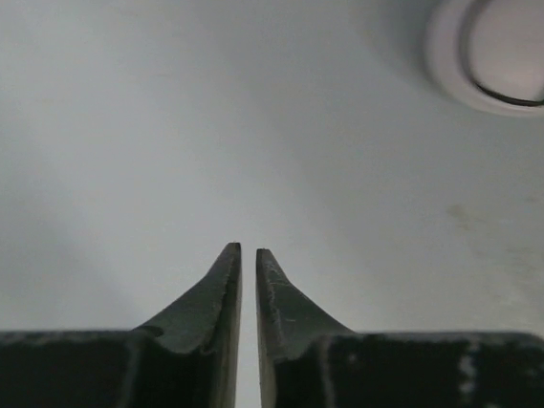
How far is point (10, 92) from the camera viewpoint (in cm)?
24.4

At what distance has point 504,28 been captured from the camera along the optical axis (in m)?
0.255

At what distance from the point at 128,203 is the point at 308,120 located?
13.0 centimetres

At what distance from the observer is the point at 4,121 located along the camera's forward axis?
24.8cm

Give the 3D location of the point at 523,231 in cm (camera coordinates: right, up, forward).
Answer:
(18.2, -2.0, 30.6)

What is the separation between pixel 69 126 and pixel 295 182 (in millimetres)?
150

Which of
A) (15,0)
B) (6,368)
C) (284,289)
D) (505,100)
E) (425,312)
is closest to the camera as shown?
(6,368)

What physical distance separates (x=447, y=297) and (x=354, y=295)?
72 millimetres

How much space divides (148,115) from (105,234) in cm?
8.5

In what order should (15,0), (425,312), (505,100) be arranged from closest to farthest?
1. (15,0)
2. (505,100)
3. (425,312)

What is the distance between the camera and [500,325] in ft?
1.055

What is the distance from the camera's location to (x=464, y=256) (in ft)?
1.000

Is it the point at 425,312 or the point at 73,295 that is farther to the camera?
the point at 425,312

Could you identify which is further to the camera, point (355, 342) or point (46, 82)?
point (46, 82)

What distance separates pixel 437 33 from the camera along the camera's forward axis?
0.266m

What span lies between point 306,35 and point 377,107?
65 millimetres

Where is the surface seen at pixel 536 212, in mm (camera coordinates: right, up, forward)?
(190, -6, 303)

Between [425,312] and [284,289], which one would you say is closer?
[284,289]

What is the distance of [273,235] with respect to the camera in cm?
28.4

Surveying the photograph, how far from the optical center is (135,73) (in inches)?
9.86

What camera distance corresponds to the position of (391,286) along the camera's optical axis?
304 mm

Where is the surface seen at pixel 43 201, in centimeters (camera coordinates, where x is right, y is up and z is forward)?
(-15.0, 0.2, 26.1)

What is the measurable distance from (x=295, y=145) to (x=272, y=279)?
6.76 inches
